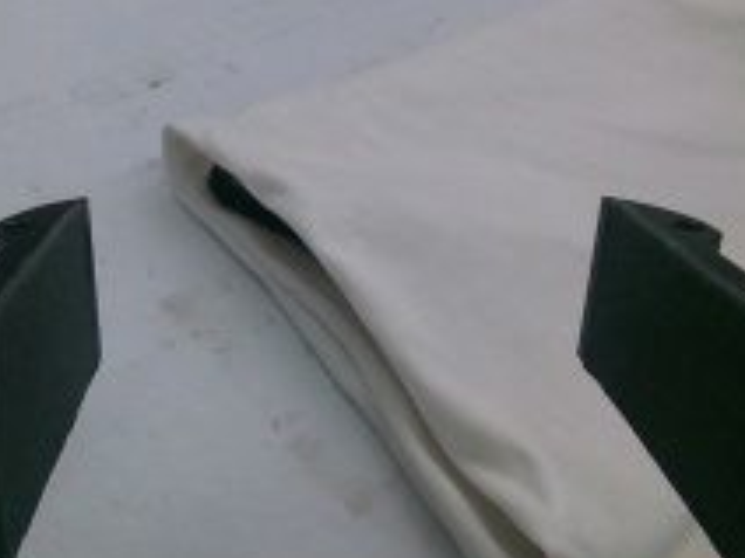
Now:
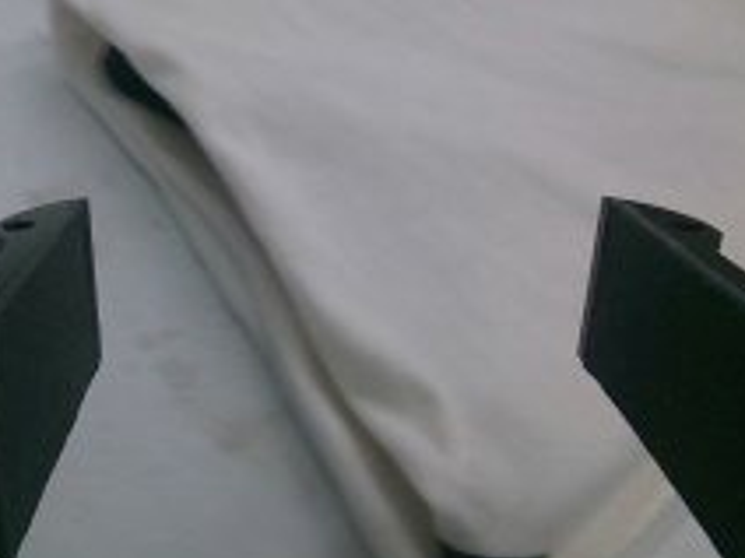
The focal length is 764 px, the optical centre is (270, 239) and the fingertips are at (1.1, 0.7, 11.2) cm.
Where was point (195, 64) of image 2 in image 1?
[291, 179]
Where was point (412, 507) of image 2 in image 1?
[525, 552]
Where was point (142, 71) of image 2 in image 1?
[249, 187]
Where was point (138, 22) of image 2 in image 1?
[235, 143]
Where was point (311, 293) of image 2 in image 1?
[416, 374]
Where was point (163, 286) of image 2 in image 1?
[283, 373]
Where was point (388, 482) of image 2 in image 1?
[500, 533]
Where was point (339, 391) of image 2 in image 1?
[448, 457]
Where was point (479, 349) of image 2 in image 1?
[564, 413]
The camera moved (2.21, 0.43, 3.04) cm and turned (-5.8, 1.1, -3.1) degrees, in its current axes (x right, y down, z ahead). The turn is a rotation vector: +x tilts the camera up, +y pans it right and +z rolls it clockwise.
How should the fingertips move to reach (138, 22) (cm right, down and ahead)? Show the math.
In image 1: (235, 143)
Lens distortion: small
With the camera's turn undone = (235, 143) rotated by (5.8, -1.1, 3.1) degrees = (227, 61)
Shift in x = 227 - 138 = 89 px
Pixels from centre = 227 - 270 = -43 px
Depth = (focal length · move right - pixels from centre · move ahead) / shift = (764 · 2.21 - (-43) · 3.04) / 89 = (1688.44 - (-130.72)) / 89 = 1819.16 / 89 = 20.4 cm
Right of the camera = (x - centre x) · depth / focal length = (138 - 270) · 20.4 / 764 = -3.5 cm
Down from the camera = (y - centre y) · depth / focal length = (22 - 239) · 20.4 / 764 = -5.8 cm
Offset = (right, down, depth) - fingertips = (-3.5, -5.8, 20.4) - (1.1, 0.7, 11.2) = (-4.6, -6.5, 9.2) cm
Is that point where the fingertips would close? no
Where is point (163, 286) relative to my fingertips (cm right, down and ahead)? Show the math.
In image 1: (283, 373)
Lens distortion: small
With the camera's turn undone = (283, 373) rotated by (5.8, -1.1, 3.1) degrees = (263, 295)
Shift in x = 263 - 163 = 100 px
Pixels from centre = 263 - 270 = -7 px
Depth = (focal length · move right - pixels from centre · move ahead) / shift = (764 · 2.21 - (-7) · 3.04) / 100 = (1688.44 - (-21.28)) / 100 = 1709.72 / 100 = 17.1 cm
Right of the camera = (x - centre x) · depth / focal length = (163 - 270) · 17.1 / 764 = -2.4 cm
Down from the camera = (y - centre y) · depth / focal length = (286 - 239) · 17.1 / 764 = 1.1 cm
Offset = (right, down, depth) - fingertips = (-2.4, 1.1, 17.1) - (1.1, 0.7, 11.2) = (-3.5, 0.4, 5.9) cm
Is that point where the fingertips would close? no
